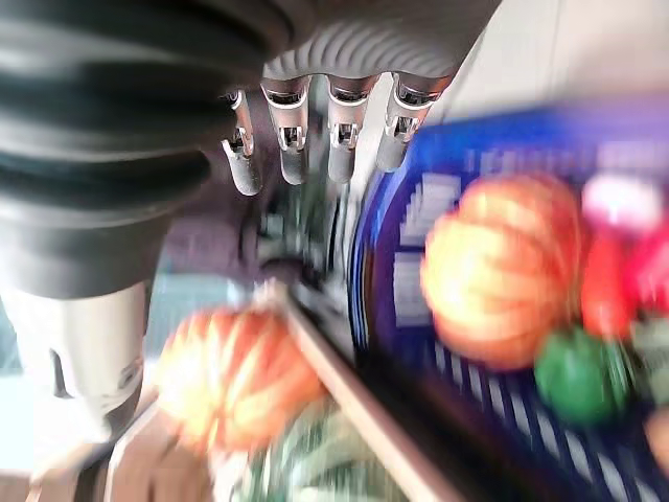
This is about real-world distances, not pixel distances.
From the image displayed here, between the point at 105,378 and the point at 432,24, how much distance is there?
3.87 inches

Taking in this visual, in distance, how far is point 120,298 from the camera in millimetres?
60

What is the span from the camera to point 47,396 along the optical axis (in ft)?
0.23

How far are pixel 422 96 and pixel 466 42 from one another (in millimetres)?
41

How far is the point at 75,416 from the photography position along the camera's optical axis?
2.91 inches

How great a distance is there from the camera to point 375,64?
0.257 feet

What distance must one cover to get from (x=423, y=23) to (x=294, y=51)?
1.02 inches

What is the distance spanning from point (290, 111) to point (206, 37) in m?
0.10

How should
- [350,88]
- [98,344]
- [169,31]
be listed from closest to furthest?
1. [169,31]
2. [98,344]
3. [350,88]

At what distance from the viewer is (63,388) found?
67 mm

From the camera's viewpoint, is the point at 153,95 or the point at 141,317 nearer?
the point at 153,95

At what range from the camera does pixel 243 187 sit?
0.18 metres

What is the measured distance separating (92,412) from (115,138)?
0.208ft

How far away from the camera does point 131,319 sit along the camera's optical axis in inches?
2.58

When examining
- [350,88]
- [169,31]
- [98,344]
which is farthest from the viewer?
[350,88]

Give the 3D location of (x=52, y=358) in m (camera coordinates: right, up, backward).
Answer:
(-0.050, -0.017, -0.062)

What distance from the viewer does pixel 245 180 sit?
0.546 feet

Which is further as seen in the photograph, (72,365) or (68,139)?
(72,365)

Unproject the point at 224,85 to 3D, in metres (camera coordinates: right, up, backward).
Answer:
(-0.014, 0.028, -0.051)

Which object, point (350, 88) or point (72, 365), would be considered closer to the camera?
point (72, 365)

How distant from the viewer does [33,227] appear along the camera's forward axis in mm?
46

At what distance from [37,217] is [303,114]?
0.12m

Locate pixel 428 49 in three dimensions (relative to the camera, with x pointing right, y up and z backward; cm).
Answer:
(2.4, 4.9, -7.5)
